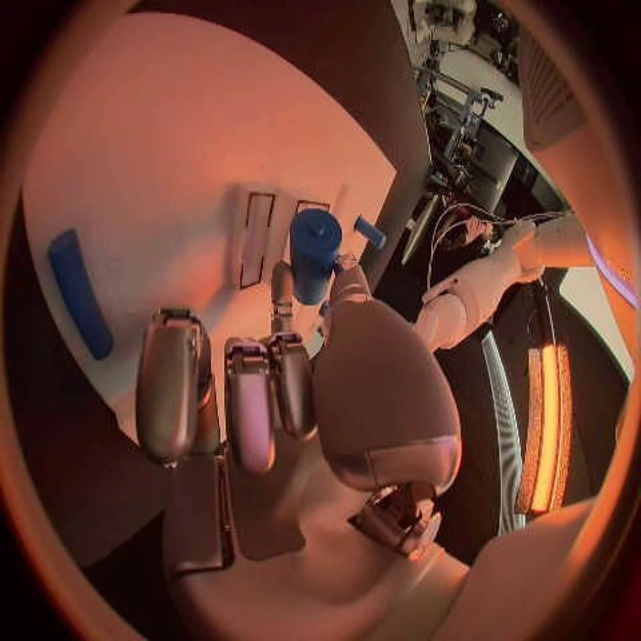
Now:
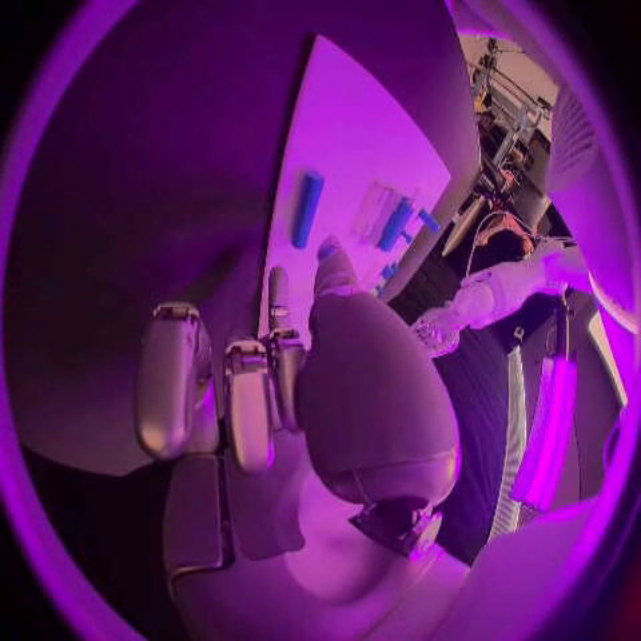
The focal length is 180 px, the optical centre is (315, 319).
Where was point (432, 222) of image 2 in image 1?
[376, 235]
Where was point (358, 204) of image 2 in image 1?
[217, 243]
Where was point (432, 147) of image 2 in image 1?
[355, 124]
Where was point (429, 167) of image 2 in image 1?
[358, 157]
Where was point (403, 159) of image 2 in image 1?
[299, 143]
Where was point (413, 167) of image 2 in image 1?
[325, 157]
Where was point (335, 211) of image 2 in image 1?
[169, 271]
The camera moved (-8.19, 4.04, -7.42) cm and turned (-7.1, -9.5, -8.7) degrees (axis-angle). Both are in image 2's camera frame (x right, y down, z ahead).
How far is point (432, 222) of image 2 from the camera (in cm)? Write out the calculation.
In image 1: (376, 235)
Lens distortion: too large to triangulate
Depth ≈ 25.5 cm
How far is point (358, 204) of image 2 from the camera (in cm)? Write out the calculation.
In image 1: (217, 243)
Lens distortion: too large to triangulate
Depth ≈ 17.3 cm
